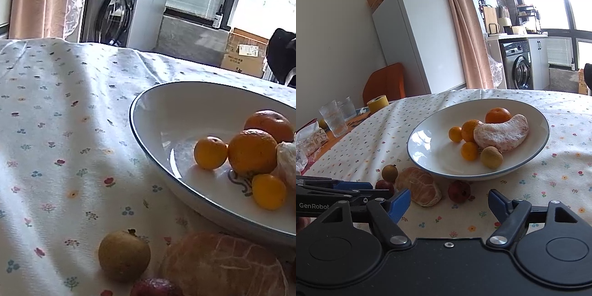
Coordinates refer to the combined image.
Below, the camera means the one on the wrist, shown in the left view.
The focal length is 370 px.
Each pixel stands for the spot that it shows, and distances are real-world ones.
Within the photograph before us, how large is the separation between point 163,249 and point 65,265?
57mm

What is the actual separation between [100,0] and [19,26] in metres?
0.64

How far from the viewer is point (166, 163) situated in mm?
262

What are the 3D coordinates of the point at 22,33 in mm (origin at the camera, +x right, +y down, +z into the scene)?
(-427, -406, 1170)

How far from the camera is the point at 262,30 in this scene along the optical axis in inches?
107.10

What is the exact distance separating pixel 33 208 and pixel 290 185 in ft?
0.59

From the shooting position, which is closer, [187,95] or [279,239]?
[279,239]

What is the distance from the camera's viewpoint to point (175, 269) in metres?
0.18

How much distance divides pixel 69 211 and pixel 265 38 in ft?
8.70

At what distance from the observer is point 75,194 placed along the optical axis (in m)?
0.23

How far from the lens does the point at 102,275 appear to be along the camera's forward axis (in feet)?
0.59

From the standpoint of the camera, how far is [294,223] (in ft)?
0.80

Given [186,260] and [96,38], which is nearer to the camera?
[186,260]

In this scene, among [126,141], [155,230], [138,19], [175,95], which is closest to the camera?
[155,230]

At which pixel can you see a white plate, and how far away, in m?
[169,111], 0.308 m

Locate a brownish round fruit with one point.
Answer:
[123,255]

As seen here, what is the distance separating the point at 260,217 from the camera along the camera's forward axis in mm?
243

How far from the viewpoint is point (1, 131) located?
0.28 m

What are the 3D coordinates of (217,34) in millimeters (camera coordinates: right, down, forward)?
(530, -903, 2749)
